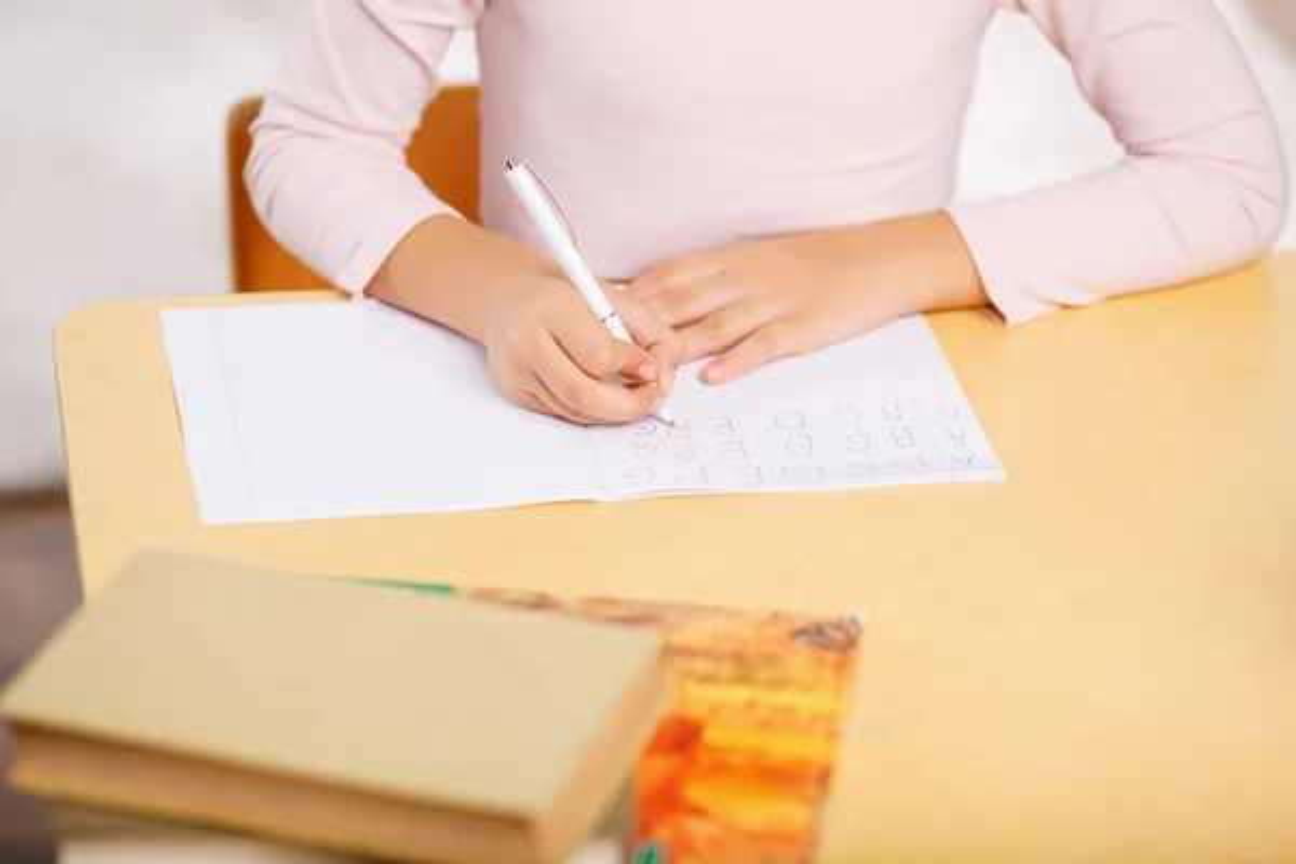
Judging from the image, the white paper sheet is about 29.6 cm long.
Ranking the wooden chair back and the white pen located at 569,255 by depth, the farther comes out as the wooden chair back.
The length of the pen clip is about 4.1 cm.
